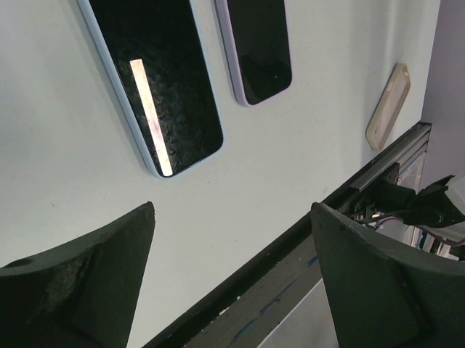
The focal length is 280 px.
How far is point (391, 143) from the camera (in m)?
0.590
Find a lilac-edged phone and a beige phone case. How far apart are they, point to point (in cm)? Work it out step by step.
Lilac-edged phone: at (254, 28), depth ≈ 24.9 cm
Beige phone case: at (397, 87), depth ≈ 50.3 cm
Gap in the image plane ≈ 27.5 cm
Depth gap = 50.3 − 24.9 = 25.4 cm
Total distance = √(gap in the image plane² + depth gap²) = √(27.5² + 25.4²) = 37.4 cm
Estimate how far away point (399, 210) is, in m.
0.526
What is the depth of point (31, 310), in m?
0.060
